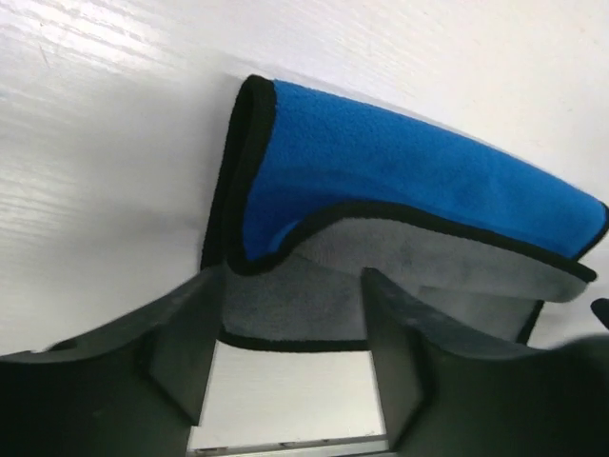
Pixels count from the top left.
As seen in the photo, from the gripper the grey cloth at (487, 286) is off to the right.
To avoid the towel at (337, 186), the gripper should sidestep left.
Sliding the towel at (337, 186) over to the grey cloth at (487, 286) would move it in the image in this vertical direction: down.
